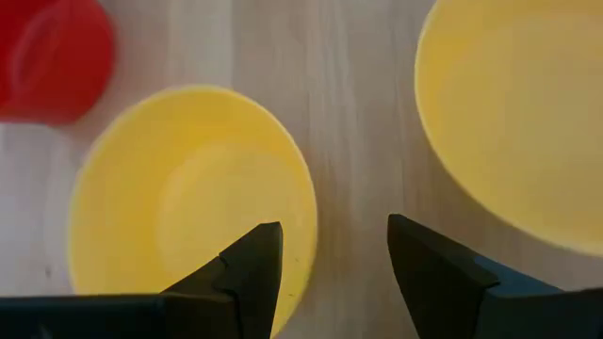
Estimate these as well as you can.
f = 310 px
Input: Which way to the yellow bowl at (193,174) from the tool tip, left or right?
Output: Going by the photo, left.
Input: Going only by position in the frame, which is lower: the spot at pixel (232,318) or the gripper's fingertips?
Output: In the frame, the spot at pixel (232,318) appears lower than the gripper's fingertips.
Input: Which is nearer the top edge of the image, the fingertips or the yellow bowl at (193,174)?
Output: The yellow bowl at (193,174) is closer to the top edge than the fingertips.
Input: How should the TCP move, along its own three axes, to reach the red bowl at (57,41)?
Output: Go 15 centimetres to the left, 7 centimetres up and 9 centimetres forward.
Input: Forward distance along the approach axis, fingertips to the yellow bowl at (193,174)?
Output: 7 centimetres forward.
